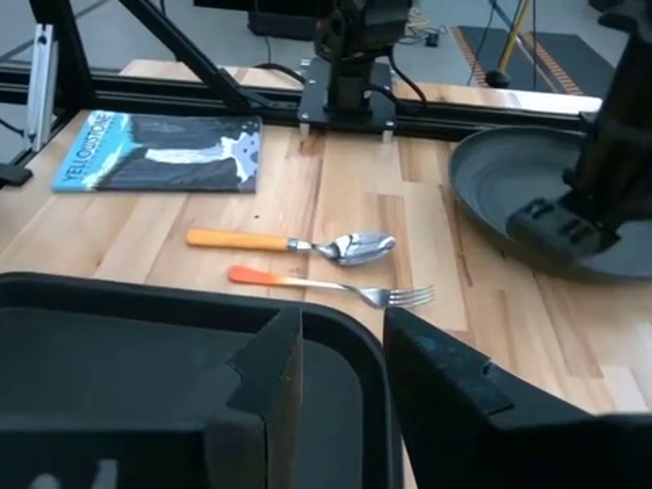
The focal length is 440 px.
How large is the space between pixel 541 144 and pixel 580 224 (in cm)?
25.0

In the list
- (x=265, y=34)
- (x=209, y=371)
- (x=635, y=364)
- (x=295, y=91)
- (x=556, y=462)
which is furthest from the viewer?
(x=265, y=34)

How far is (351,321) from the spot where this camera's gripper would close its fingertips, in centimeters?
22.2

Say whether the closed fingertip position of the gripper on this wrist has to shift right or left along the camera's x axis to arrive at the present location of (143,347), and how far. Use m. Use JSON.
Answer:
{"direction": "left", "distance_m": 0.141}

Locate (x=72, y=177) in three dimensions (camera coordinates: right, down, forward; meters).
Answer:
(-0.272, -0.072, 0.458)

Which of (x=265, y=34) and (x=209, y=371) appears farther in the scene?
(x=265, y=34)

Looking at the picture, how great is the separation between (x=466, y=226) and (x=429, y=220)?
0.123 ft

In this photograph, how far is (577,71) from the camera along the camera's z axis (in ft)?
9.903

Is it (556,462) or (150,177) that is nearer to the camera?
(556,462)

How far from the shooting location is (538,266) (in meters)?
0.409

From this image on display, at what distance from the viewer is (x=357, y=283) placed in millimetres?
387

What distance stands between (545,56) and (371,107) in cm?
321.2

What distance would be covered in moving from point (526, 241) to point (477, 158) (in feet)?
0.695

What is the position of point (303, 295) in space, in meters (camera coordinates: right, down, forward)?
(-0.019, 0.043, 0.371)

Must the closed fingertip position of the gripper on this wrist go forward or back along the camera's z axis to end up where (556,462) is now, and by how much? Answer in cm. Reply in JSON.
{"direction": "back", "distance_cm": 6.4}

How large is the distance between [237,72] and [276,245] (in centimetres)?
40.4

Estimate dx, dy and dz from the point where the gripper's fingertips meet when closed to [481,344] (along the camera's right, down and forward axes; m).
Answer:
(0.116, 0.059, 0.241)

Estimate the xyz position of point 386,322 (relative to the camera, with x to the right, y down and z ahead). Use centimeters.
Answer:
(1.4, 1.8, 10.5)

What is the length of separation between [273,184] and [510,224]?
0.252m

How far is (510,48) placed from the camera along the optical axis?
1.185 m

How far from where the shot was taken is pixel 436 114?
61.1cm

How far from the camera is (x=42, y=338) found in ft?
1.036

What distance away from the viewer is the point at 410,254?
41.9cm

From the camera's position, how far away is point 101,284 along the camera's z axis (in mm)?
334

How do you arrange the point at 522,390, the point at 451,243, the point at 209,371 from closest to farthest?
the point at 522,390, the point at 209,371, the point at 451,243

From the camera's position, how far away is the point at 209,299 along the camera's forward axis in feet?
1.092

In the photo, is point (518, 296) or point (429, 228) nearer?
point (518, 296)
